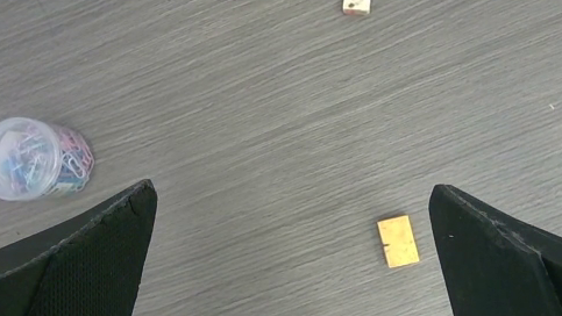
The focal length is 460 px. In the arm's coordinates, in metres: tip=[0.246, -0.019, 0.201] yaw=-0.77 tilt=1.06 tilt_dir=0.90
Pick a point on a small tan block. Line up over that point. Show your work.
Small tan block: pixel (397, 238)
Spot straight below the gripper: (344, 204)
Offset right in the picture ≈ 0.036 m
Offset up in the picture ≈ -0.025 m
Picture right, in the arm's axes = (cos(yaw), sin(yaw)) = (cos(-0.77), sin(-0.77)) = (0.718, -0.696)
Picture up, in the arm's axes = (-sin(yaw), cos(yaw)) = (0.696, 0.718)
Move = offset right × picture right + offset up × picture up = 0.036 × (0.718, -0.696) + (-0.025) × (0.696, 0.718) = (0.008, -0.043) m
New position = tip + move = (0.246, -0.019) + (0.008, -0.043) = (0.254, -0.062) m
Length of the move = √(0.008² + (-0.043)²) = 0.044 m
Lined up before moving (within 0.02 m)? 0.044 ≥ 0.02, so no
